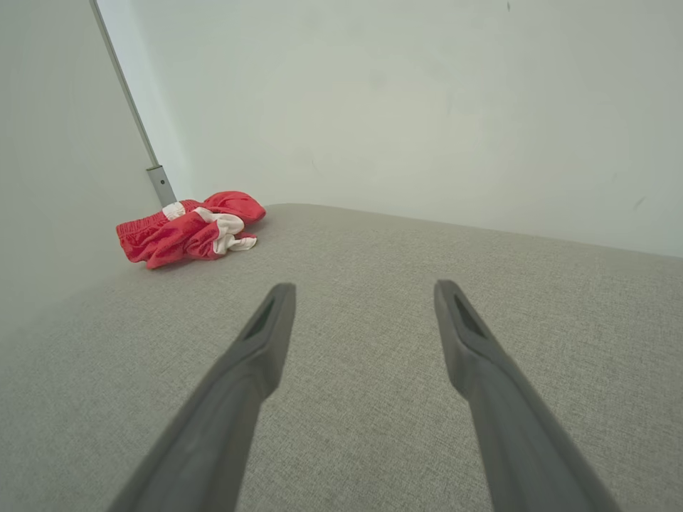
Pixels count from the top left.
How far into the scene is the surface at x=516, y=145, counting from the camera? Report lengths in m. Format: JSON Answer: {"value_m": 0.489}
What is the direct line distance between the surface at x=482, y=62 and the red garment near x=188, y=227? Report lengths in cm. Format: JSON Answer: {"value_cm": 44.3}
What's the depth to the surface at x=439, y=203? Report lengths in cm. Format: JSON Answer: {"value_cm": 60.7}
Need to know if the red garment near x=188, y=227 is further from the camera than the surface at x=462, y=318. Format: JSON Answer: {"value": true}
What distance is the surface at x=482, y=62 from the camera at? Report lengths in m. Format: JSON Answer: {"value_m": 0.481}
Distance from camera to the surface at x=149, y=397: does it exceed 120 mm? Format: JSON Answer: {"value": true}
